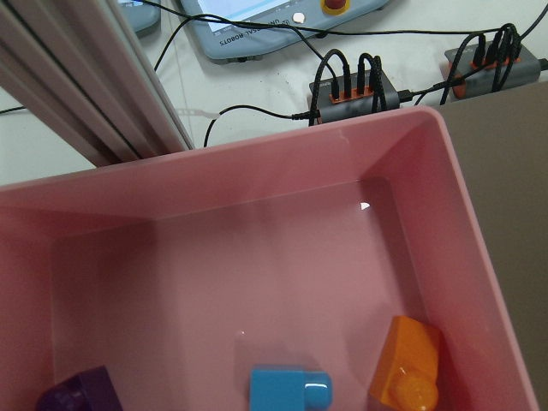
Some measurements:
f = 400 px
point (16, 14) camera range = 0.153 metres.
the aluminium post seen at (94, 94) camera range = 0.203 metres.
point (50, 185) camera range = 0.254 metres.
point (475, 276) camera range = 0.239 metres.
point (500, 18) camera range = 0.531 metres.
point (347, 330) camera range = 0.316 metres.
